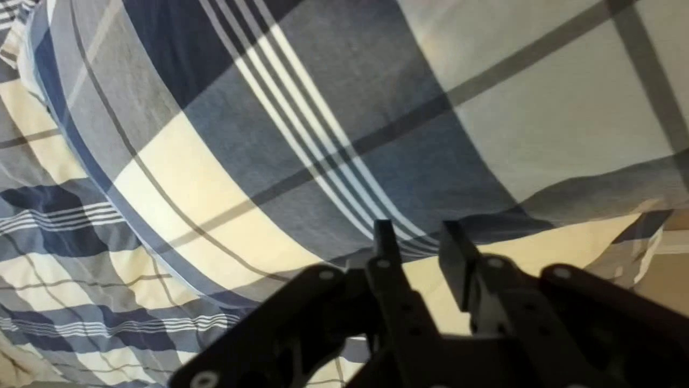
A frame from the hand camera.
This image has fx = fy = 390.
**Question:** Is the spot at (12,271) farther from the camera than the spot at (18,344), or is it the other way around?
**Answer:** spot at (18,344)

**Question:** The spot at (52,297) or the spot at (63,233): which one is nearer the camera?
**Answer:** spot at (63,233)

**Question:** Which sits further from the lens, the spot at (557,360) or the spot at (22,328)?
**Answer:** spot at (22,328)

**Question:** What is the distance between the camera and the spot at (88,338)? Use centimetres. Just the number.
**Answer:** 92.0

